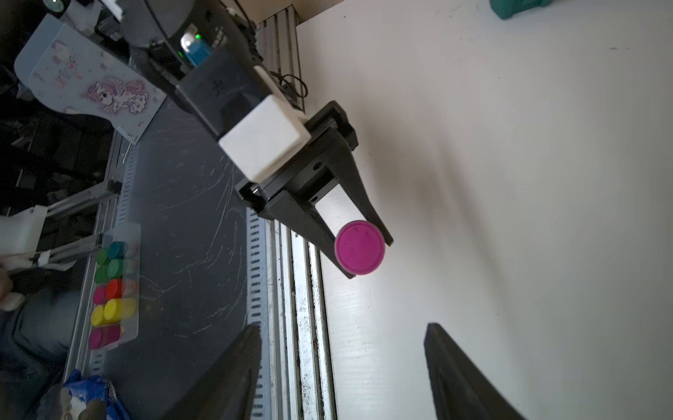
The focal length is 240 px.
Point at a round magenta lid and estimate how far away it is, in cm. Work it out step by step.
Pixel: (358, 244)
Endpoints: (334, 247), (384, 247)
Apparent span = 384 - 334 = 50 px
Physical span ≈ 3.2 cm
Distance from the camera = focal length * physical span / apparent span = 240 * 3.2 / 50 = 15.4 cm
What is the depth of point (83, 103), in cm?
49.1
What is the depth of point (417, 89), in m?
0.36
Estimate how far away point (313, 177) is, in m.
0.18
